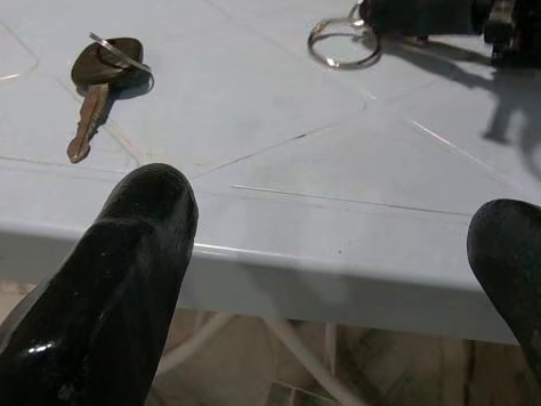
Question: Would you say point (191, 392) sits under 39cm away from the camera?
A. Yes
B. No
Answer: B

Question: Would you say point (232, 175) sits under 8cm away from the camera?
A. No
B. Yes
Answer: A

Question: Would you say point (258, 191) sits under 8cm away from the camera?
A. Yes
B. No
Answer: B

Question: Would you say point (452, 187) sits under 12cm away from the camera?
A. Yes
B. No
Answer: B

